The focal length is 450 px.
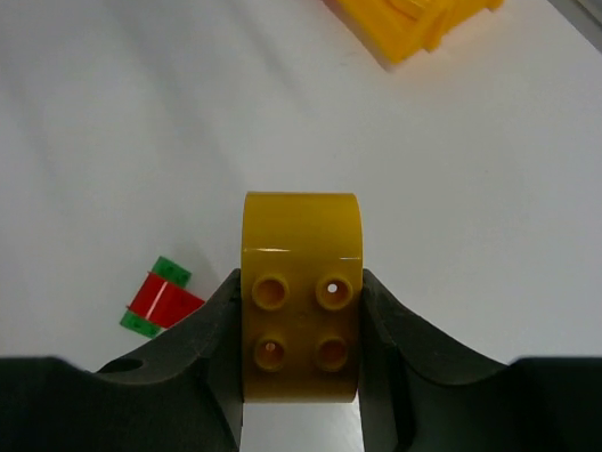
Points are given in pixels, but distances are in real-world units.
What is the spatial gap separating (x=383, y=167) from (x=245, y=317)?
0.324 meters

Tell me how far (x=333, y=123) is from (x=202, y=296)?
0.667ft

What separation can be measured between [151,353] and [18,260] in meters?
0.399

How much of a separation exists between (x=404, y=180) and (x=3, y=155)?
39.2cm

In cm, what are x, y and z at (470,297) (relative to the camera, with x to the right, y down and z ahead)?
(14.5, 6.1, 38.2)

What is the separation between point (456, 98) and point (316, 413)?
12.59 inches

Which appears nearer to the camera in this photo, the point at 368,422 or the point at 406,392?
the point at 406,392

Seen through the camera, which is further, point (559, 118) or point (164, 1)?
point (164, 1)

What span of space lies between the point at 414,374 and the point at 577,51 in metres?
0.508

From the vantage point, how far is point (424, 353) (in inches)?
3.16

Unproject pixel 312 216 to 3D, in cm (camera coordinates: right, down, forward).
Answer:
(0.3, -0.3, 12.3)

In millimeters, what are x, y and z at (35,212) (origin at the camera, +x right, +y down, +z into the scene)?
(-249, -12, 422)

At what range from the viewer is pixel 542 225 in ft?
1.303

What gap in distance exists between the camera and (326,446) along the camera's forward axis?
1.160ft

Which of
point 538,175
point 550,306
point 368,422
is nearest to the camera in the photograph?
point 368,422

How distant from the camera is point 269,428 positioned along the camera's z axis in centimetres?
35.9

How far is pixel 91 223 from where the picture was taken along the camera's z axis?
416mm

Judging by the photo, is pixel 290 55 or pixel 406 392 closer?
pixel 406 392

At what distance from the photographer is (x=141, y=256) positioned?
405 millimetres

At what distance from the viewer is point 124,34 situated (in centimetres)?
47.8

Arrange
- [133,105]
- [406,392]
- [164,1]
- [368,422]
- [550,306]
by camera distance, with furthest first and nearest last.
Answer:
[164,1] > [133,105] > [550,306] > [368,422] > [406,392]

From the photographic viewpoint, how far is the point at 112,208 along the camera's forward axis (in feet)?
1.376

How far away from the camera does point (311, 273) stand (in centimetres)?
11.7
